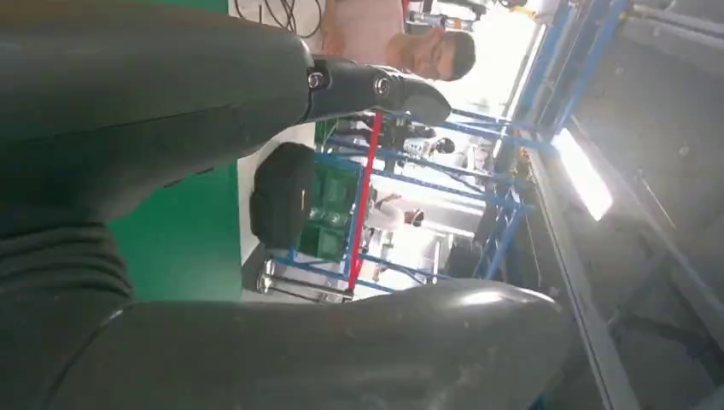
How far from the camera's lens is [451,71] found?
1.277 m
